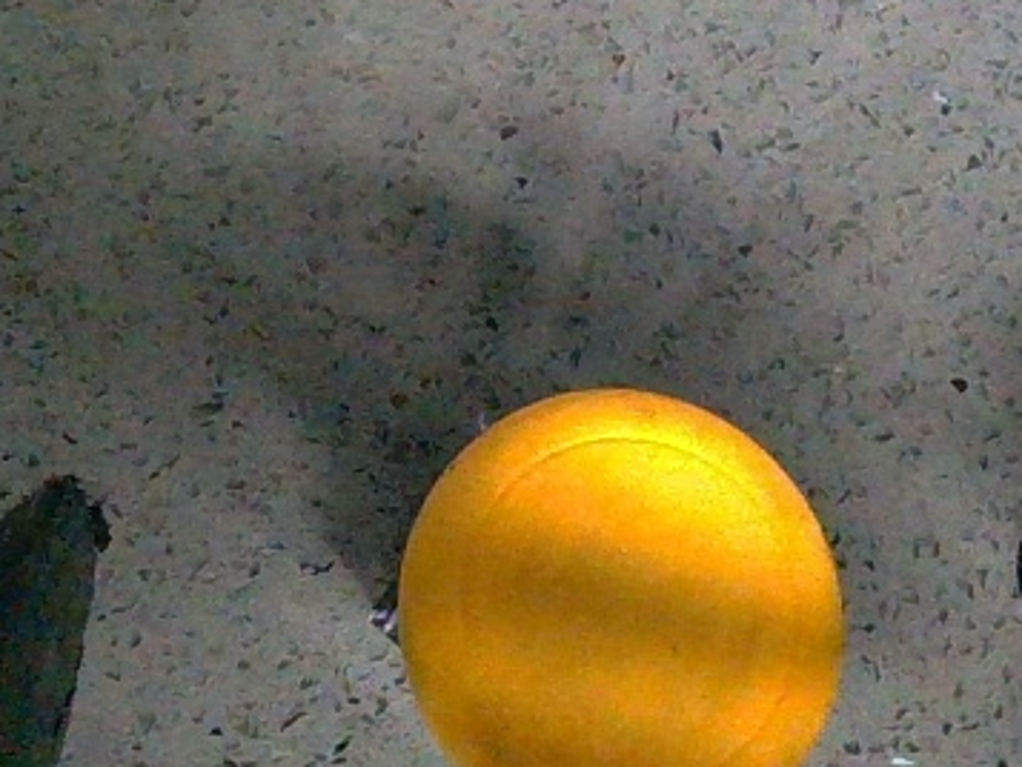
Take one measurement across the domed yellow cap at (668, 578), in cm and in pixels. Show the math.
True size ≈ 3.7 cm
Edges: (453, 763), (786, 478)
Size in pixels = sqrt((786 - 453)^2 + (763 - 478)^2) = 438 px
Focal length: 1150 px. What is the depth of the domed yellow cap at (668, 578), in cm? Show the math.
Depth = focal length * true size / size in pixels = 1150 * 3.7 / 438 = 9.7 cm
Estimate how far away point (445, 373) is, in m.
0.18
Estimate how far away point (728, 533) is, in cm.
9.4
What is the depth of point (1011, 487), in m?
0.18
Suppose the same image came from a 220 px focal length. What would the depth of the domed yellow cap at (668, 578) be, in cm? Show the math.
Depth = focal length * true size / size in pixels = 220 * 3.7 / 438 = 1.9 cm
